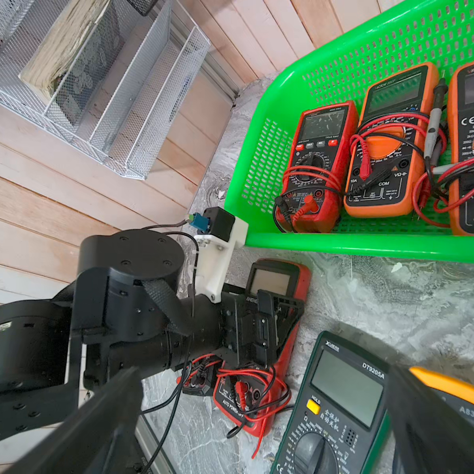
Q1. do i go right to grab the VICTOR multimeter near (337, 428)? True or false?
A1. true

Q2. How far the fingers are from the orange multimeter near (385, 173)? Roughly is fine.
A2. 248 millimeters

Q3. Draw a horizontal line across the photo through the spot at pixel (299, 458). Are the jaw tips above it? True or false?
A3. true

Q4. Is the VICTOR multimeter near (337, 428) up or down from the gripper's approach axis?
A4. down

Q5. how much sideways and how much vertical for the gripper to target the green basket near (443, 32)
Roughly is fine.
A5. right: 189 millimeters, up: 142 millimeters

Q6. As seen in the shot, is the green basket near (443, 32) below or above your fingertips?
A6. above

